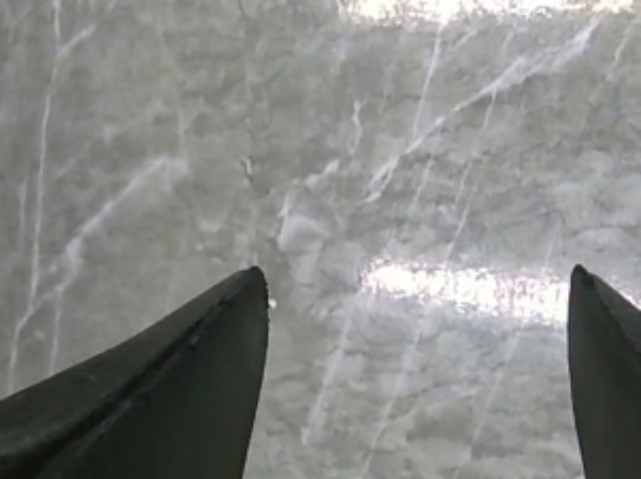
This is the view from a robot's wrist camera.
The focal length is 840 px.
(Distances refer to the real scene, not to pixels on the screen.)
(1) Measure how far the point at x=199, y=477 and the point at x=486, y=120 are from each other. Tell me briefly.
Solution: 189 mm or so.
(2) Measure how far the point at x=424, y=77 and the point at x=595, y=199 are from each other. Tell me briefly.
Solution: 73 mm or so.
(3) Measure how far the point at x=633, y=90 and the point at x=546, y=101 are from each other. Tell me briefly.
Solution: 29 mm or so.
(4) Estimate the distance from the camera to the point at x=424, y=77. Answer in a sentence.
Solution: That's 286 mm.
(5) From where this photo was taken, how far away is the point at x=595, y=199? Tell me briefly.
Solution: 257 mm.
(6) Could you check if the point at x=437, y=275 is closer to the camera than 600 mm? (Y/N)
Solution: Y
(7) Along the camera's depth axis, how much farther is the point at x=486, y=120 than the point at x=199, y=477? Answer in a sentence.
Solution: It's 161 mm deeper.
